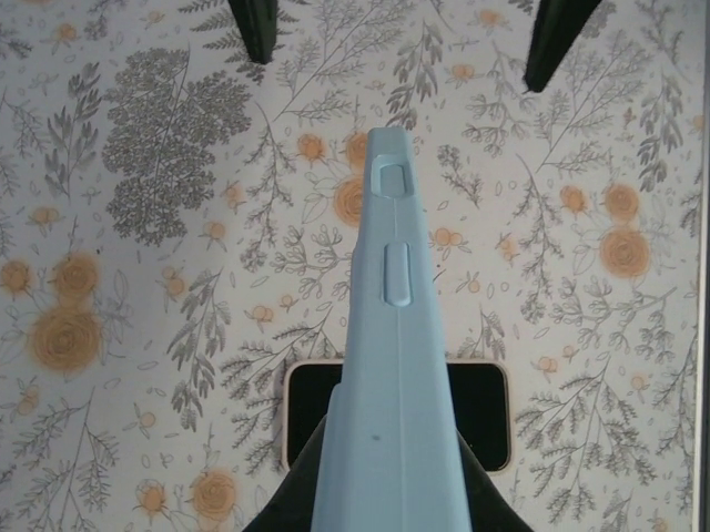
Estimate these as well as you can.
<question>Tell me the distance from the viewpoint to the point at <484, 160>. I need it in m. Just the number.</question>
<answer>0.364</answer>
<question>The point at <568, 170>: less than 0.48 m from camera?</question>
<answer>yes</answer>
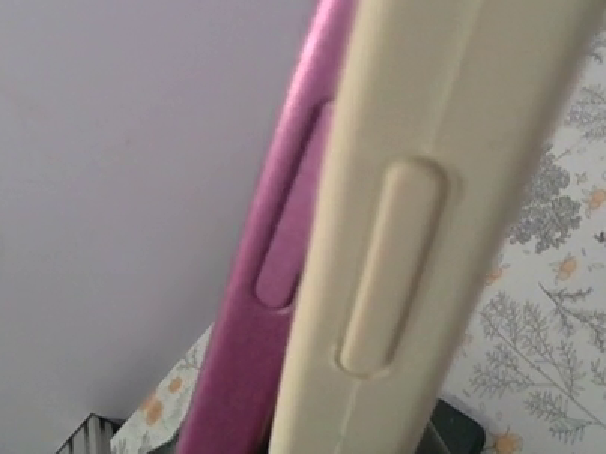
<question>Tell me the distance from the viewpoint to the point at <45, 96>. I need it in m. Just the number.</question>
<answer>0.654</answer>
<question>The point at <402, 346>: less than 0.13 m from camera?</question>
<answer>yes</answer>
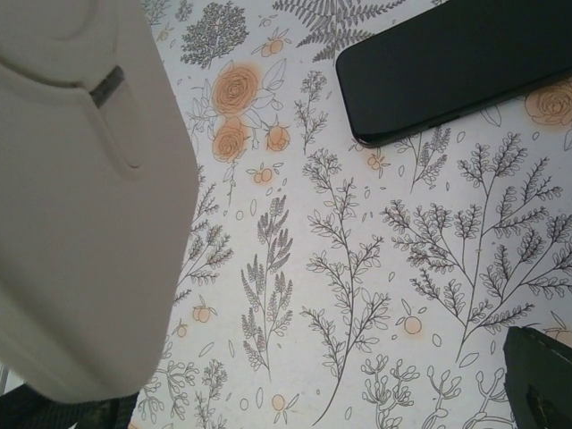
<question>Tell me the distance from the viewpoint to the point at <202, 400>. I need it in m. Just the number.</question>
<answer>0.242</answer>
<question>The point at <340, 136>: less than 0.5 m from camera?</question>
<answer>yes</answer>
